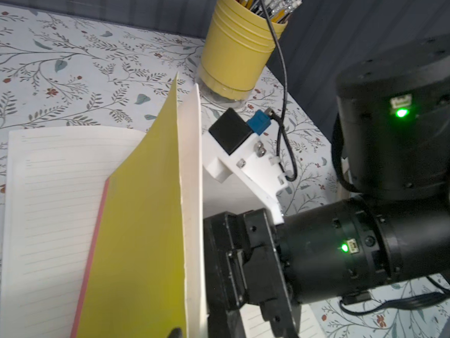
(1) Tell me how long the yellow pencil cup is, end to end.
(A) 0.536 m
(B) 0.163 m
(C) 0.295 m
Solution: B
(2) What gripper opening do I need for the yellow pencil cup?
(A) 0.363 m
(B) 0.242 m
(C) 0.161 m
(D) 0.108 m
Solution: D
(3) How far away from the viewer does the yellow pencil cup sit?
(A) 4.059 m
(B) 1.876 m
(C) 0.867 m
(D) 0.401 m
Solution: D
